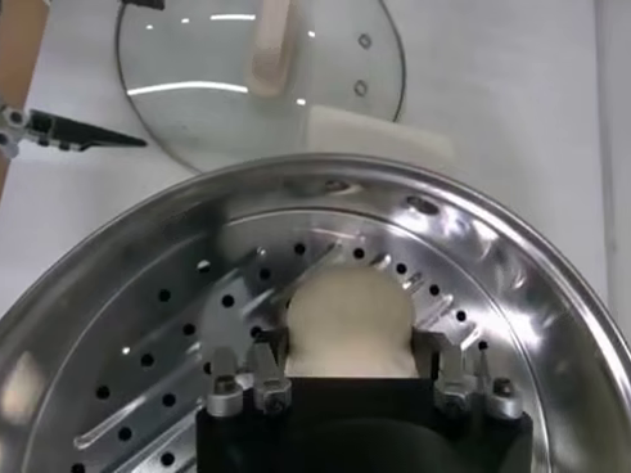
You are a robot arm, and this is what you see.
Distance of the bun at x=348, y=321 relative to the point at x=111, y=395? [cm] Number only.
12.7

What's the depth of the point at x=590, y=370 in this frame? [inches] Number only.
7.4

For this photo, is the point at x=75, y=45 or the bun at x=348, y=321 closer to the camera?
bun at x=348, y=321

